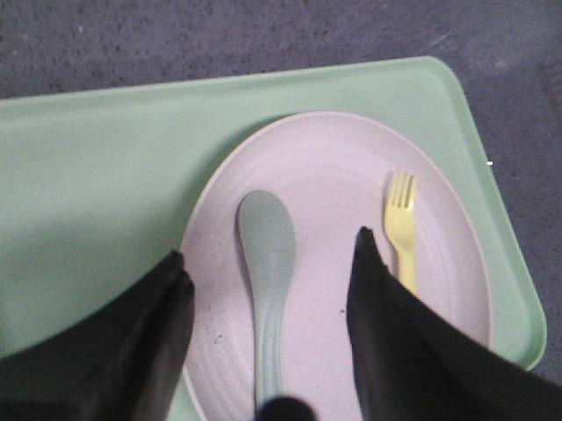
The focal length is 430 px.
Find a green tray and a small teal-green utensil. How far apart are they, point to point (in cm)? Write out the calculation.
Green tray: pixel (106, 170), depth ≈ 21.9 cm
Small teal-green utensil: pixel (266, 230), depth ≈ 23.8 cm
Difference across the image ≈ 8.6 cm
Depth difference = 23.8 - 21.9 = 1.9 cm
Total distance = sqrt(difference across the image^2 + depth difference^2) = sqrt(8.6^2 + 1.9^2) = 8.8 cm
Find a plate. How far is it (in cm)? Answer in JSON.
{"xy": [328, 162], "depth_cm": 28.5}
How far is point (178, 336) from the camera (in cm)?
10.7
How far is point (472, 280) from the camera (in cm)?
31.0
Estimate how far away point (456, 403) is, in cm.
6.7
